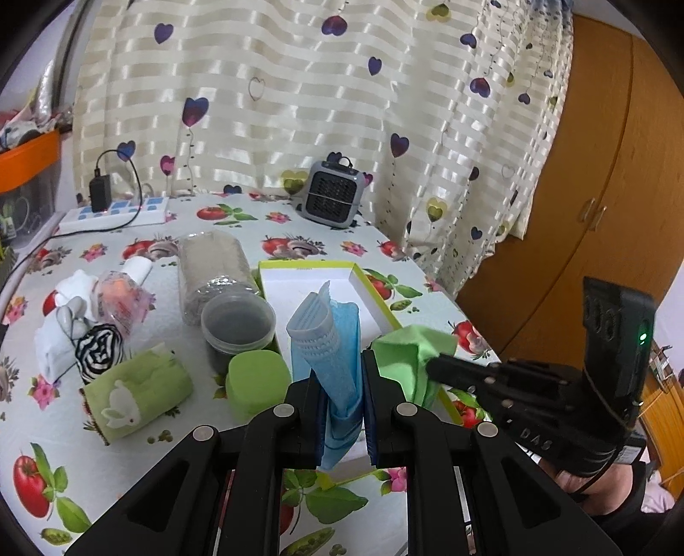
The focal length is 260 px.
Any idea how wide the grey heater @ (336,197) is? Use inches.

4.7 inches

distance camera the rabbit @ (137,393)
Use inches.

6.2 inches

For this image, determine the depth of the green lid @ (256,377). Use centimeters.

18.3 centimeters

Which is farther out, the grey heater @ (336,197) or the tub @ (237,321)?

The grey heater

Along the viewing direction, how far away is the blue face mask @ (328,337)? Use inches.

3.1 inches

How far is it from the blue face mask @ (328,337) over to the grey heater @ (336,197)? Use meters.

0.486 meters

